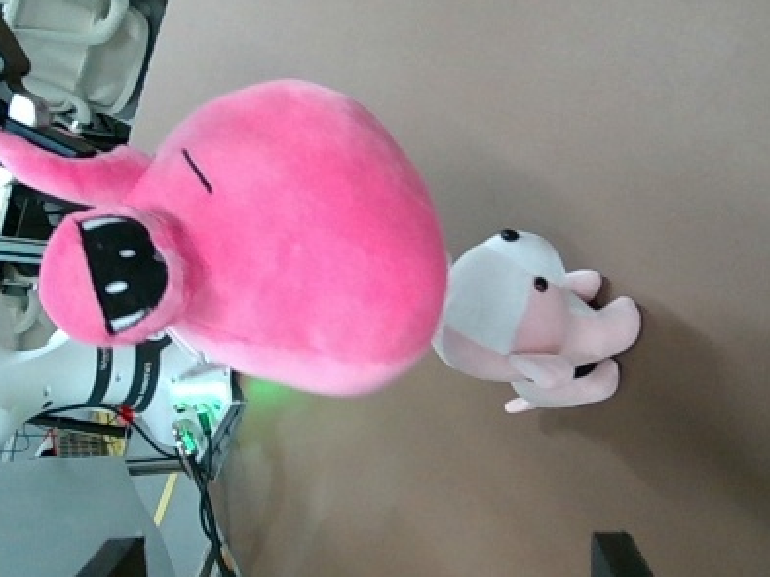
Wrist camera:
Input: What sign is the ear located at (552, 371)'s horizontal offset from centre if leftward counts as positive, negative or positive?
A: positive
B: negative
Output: B
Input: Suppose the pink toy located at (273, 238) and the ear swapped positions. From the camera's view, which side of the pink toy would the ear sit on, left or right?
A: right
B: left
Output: B
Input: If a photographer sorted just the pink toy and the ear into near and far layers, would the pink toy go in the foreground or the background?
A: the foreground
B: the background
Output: A
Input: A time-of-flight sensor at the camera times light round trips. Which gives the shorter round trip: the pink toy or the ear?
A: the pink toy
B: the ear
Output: A
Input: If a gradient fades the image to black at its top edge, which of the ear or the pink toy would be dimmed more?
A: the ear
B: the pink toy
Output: B
